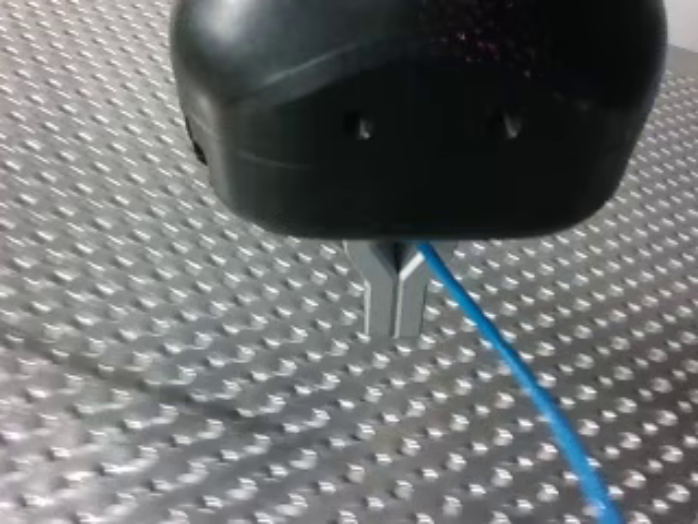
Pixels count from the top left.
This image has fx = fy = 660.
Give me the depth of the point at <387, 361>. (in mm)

roughly 313 mm

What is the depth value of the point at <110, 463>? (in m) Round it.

roughly 0.25 m

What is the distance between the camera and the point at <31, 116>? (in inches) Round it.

roughly 15 in

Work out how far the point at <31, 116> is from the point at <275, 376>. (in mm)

roughly 222 mm

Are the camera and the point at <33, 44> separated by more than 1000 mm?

no

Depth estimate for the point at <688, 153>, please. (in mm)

roughly 511 mm

